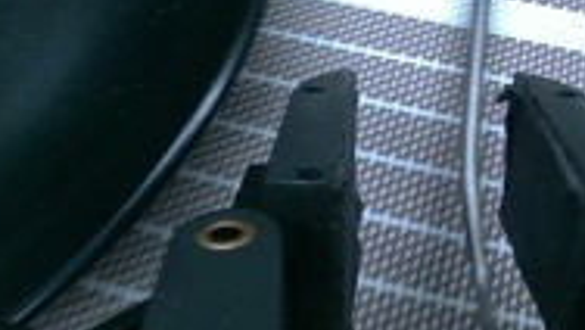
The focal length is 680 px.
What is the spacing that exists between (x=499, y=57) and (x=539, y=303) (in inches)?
2.87

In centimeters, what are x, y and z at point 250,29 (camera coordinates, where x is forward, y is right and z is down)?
(11.8, -0.7, -2.4)

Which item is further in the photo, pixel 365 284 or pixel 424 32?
pixel 424 32

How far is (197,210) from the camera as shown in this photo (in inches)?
5.27

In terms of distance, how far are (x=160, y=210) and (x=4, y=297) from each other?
0.127 ft

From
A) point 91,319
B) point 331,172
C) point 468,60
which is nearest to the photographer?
point 331,172

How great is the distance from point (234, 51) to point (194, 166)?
3.1 centimetres

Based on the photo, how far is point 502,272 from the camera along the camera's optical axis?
0.400 feet

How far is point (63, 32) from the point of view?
0.476 feet

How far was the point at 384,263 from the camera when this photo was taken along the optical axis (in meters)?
0.125

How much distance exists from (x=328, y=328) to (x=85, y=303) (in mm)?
60

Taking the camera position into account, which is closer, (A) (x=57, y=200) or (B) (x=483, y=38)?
(A) (x=57, y=200)

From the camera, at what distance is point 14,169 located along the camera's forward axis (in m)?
0.130

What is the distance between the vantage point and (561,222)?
0.077 metres

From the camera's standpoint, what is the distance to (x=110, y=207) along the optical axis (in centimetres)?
10.7

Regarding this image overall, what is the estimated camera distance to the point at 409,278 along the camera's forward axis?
4.86 inches

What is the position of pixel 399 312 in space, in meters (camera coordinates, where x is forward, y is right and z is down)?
(0.121, 0.019, 0.026)

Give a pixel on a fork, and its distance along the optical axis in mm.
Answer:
(474, 135), 133 mm
